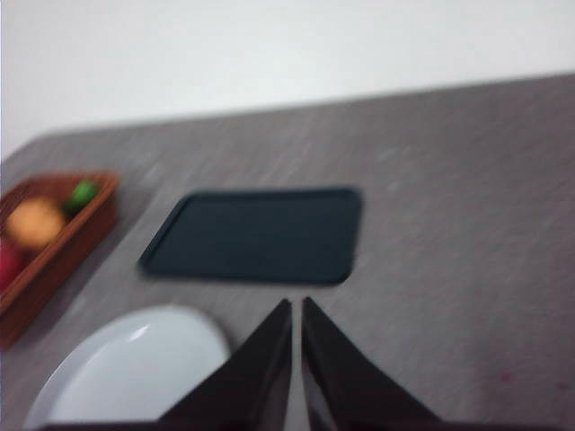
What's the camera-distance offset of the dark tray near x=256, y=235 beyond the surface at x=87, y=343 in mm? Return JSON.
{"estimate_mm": 88}
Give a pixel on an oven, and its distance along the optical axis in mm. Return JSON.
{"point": null, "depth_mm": null}
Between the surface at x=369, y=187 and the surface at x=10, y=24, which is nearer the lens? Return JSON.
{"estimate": "surface at x=369, y=187"}
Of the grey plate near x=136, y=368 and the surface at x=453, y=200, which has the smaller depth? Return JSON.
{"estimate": "grey plate near x=136, y=368"}
